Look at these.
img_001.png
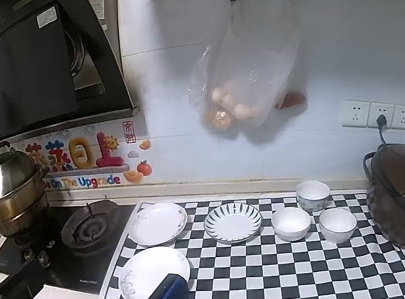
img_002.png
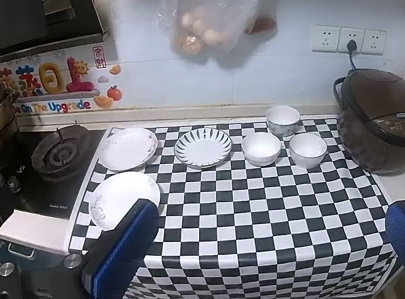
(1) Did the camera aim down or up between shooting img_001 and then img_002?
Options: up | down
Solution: down
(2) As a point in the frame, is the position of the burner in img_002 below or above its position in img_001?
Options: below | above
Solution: above
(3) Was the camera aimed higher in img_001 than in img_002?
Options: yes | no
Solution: yes
